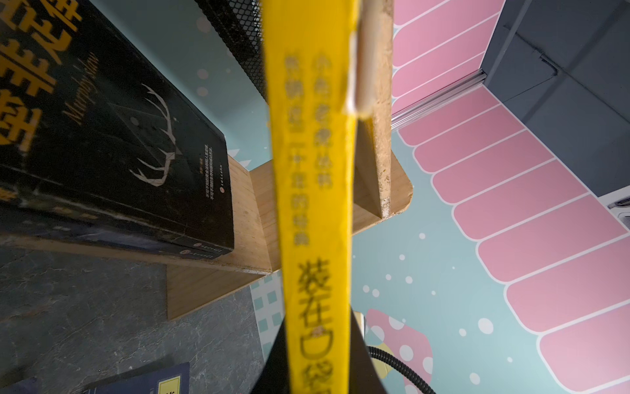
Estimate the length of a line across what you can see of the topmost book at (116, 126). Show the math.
Physical size ≈ 15.5 cm
Edges: (116, 29), (116, 245)
Apparent size = 245 - 29 = 216 px
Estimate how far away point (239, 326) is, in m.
0.56
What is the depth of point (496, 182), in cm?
61.7
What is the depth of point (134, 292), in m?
0.36
